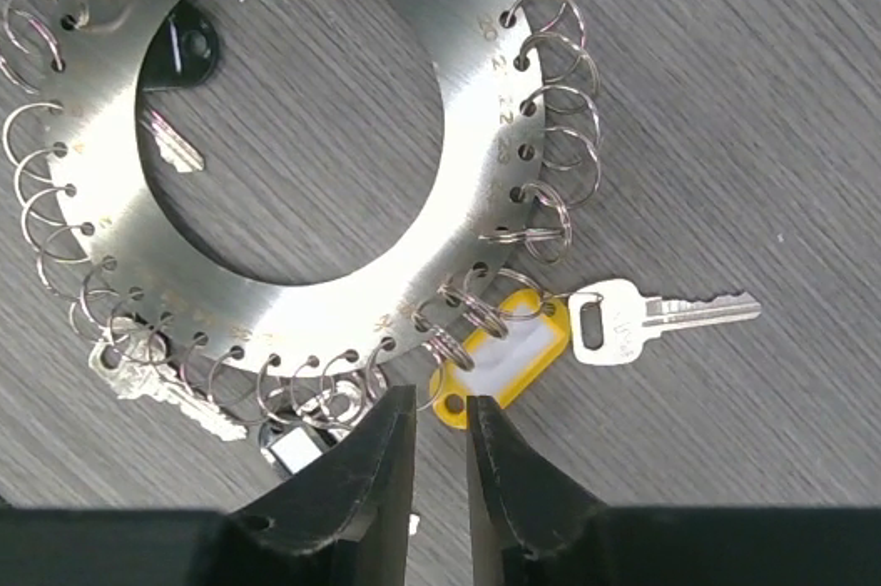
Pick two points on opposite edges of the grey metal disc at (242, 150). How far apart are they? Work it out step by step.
True span: about 13.4 cm
Edges: (69, 150), (540, 150)
Span in pixels = 540 - 69 = 471 px
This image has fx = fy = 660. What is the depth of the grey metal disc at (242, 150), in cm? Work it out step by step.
Distance from the camera = focal length * true span / span in pixels = 660 * 13.4 / 471 = 18.8 cm
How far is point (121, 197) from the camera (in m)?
0.188
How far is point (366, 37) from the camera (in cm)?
17.5
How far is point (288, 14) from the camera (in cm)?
17.5
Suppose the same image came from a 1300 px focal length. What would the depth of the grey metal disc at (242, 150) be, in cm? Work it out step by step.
Distance from the camera = focal length * true span / span in pixels = 1300 * 13.4 / 471 = 37.0 cm
